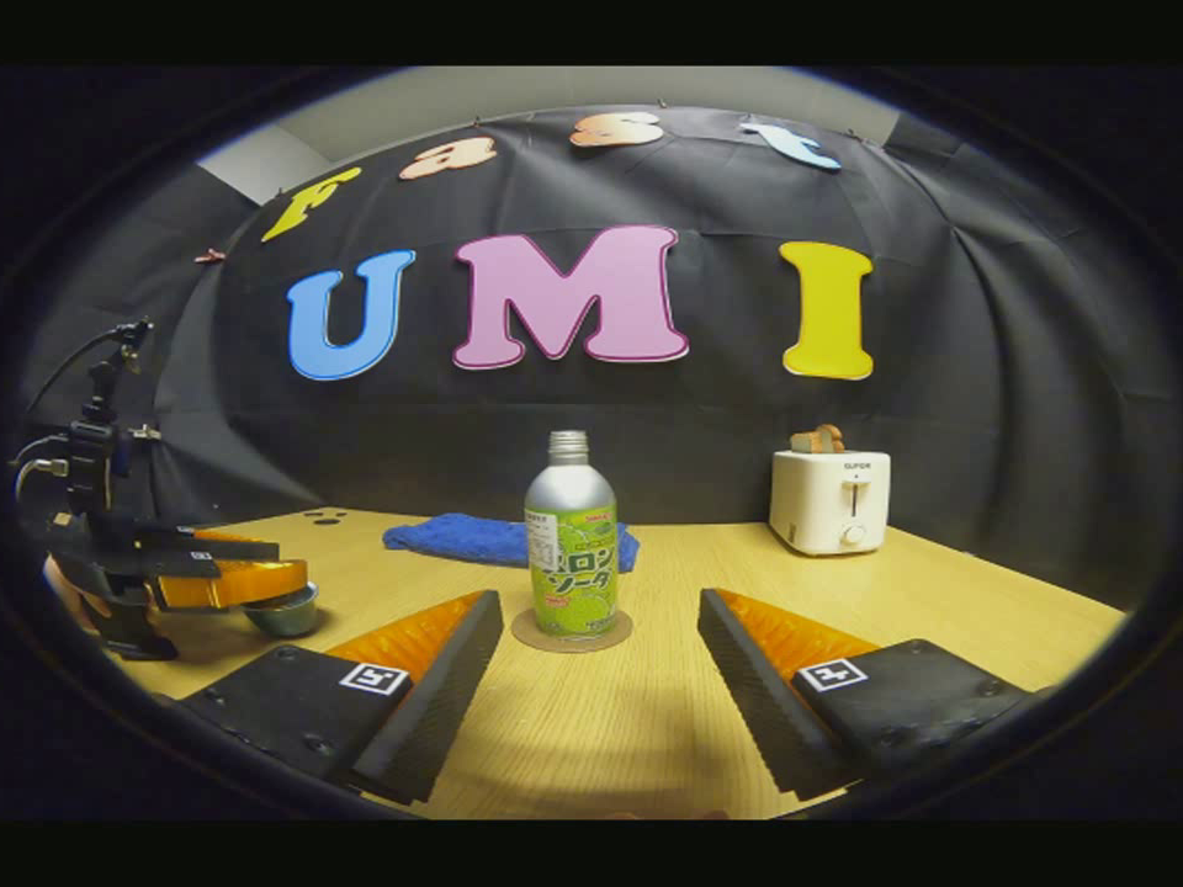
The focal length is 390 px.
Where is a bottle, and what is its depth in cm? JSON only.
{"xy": [571, 500], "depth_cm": 25.4}
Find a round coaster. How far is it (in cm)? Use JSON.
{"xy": [560, 644], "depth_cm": 26.6}
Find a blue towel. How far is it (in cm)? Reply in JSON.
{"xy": [461, 537], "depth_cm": 49.6}
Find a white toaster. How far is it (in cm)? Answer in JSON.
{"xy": [827, 484], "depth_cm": 39.3}
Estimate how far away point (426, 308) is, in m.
0.583
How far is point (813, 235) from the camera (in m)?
0.501
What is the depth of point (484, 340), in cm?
58.5
